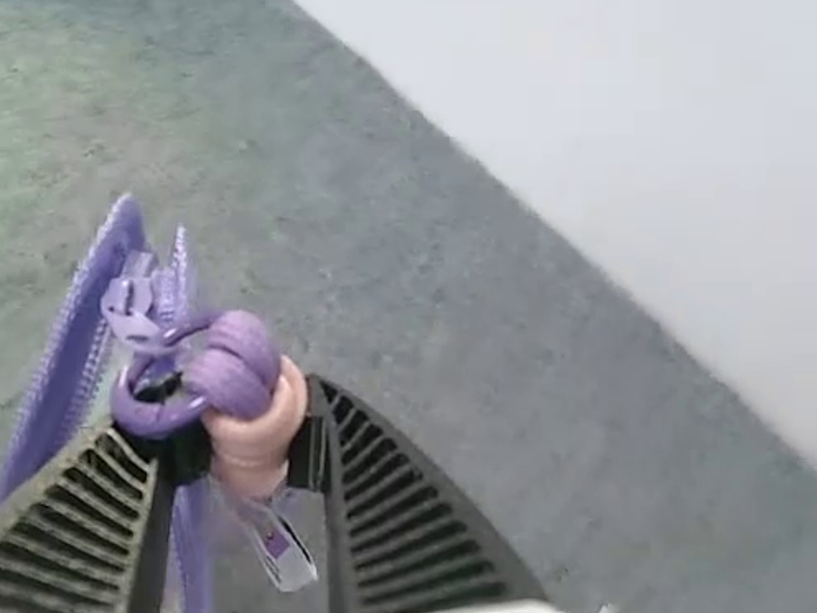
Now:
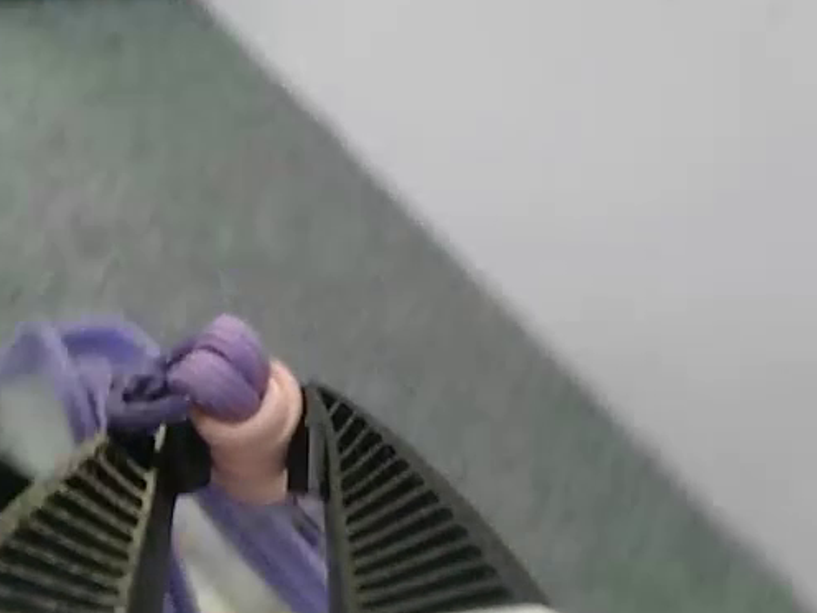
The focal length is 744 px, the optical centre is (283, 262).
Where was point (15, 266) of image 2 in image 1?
[67, 233]
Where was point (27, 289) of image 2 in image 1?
[80, 255]
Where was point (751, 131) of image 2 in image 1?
out of view
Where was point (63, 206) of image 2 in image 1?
[108, 170]
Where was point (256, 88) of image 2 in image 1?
[293, 28]
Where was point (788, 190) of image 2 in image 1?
out of view
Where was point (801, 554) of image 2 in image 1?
out of view
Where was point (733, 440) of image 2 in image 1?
out of view
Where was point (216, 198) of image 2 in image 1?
[262, 146]
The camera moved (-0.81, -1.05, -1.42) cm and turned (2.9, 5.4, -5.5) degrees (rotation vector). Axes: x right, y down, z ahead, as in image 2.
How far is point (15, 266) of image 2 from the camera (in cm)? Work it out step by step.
Match in image 1: (67, 233)
Lens distortion: small
Corrected for the turn = (67, 233) rotated by (-2.9, -5.4, 5.5) degrees = (-9, 246)
Parallax in x = -9 − 15 = -24 px
Pixels from centre = -9 − 283 = -292 px
Depth = (focal length × move right − pixels from centre × move ahead) ÷ parallax = (744 × (-0.81) − (-292) × (-1.42)) ÷ (-24) = (-602.64 − 414.64) ÷ (-24) = -1017.28 ÷ (-24) = 42.4 cm
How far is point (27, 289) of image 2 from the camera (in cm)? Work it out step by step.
Match in image 1: (80, 255)
Lens distortion: small
Corrected for the turn = (80, 255) rotated by (-2.9, -5.4, 5.5) degrees = (2, 270)
Parallax in x = 2 − 27 = -25 px
Pixels from centre = 2 − 283 = -281 px
Depth = (focal length × move right − pixels from centre × move ahead) ÷ parallax = (744 × (-0.81) − (-281) × (-1.42)) ÷ (-25) = (-602.64 − 399.02) ÷ (-25) = -1001.66 ÷ (-25) = 40.1 cm
